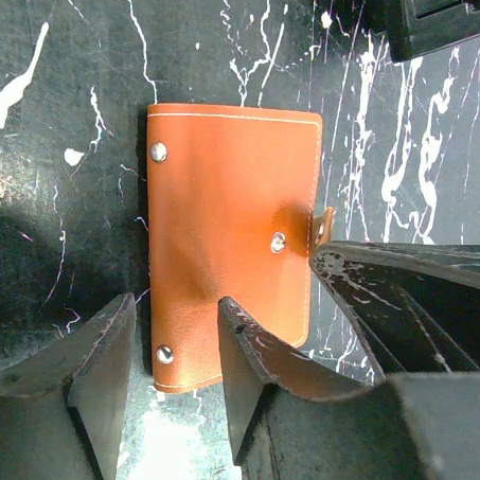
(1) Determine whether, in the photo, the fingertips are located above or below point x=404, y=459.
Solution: above
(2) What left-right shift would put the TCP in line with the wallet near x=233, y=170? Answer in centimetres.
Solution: 2.1 cm right
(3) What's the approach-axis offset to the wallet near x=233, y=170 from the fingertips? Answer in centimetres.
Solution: 3.5 cm
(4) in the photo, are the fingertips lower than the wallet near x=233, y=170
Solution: yep
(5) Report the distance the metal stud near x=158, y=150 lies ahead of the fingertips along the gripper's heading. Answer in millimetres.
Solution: 32 mm
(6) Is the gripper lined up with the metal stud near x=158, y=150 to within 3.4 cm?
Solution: nope
